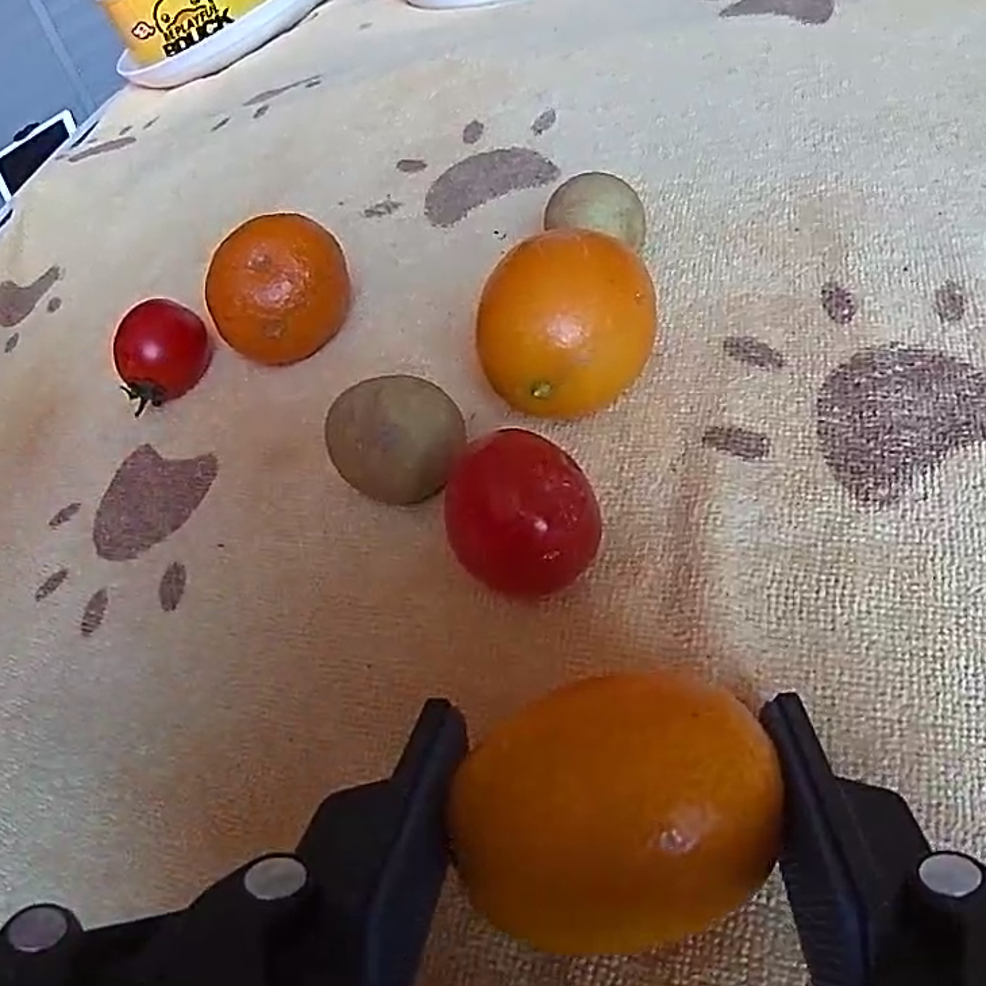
If a depth cutoff kept only the closer of the bigger red tomato at (522, 511) and the small red tomato at (161, 346), would the bigger red tomato at (522, 511) be cut out?
1) no
2) yes
1
Split the photo with one vertical cut so the smooth oval orange at (616, 812) and the smaller tangerine at (278, 288) land in different parts: is the smooth oval orange at (616, 812) in the left or right part?
1) right
2) left
1
If this photo were mirrored horizontally, would the small red tomato at (161, 346) appear to the left or right of the smooth oval orange at (616, 812)?
1) right
2) left
1
Suppose both were swapped for identical balls at the same spots. Which ball would appear larger, the smooth oval orange at (616, 812) or the small red tomato at (161, 346)?
1) the smooth oval orange
2) the small red tomato
1
Suppose a radar at the camera lens pinged once. Would the echo off the smaller tangerine at (278, 288) arrive after the echo off the smooth oval orange at (616, 812)?
1) no
2) yes
2
To shift a digital zoom from framing the bigger red tomato at (522, 511) to framing the small red tomato at (161, 346), which horizontal direction must the view pan in the image, right or left?
1) left
2) right
1
